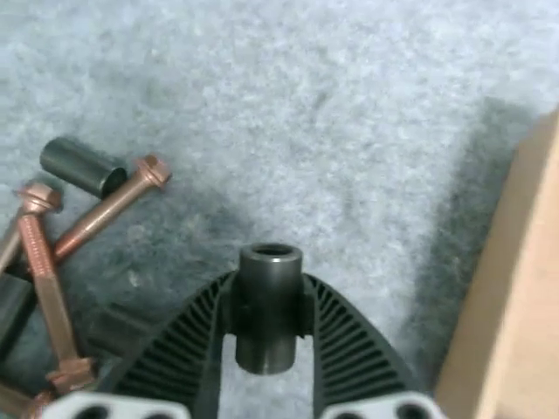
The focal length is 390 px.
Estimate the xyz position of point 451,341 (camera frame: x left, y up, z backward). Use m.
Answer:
(-0.070, -0.058, -0.173)

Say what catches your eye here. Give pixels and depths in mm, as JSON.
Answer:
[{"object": "box wall", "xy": [515, 305], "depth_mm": 141}, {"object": "loose sleeve", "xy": [78, 167], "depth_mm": 177}]

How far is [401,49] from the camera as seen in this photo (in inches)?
9.24

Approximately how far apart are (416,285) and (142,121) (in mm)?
158

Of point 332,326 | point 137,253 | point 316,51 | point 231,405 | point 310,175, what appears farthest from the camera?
point 316,51

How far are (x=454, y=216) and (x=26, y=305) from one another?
19.5 centimetres

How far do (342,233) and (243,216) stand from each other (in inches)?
1.91

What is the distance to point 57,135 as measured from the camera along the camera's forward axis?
19.8 cm

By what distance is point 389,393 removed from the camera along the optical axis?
7.7cm

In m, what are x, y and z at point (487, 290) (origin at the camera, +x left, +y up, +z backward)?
(-0.080, -0.033, -0.161)

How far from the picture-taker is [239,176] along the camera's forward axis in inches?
7.72

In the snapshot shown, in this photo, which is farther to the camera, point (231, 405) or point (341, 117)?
point (341, 117)

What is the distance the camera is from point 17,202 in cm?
18.4

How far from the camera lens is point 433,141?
0.212 meters

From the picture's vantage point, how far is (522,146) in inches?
7.94

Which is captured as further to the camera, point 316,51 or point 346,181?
point 316,51

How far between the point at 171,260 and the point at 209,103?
0.285 feet

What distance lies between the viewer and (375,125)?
0.214 metres
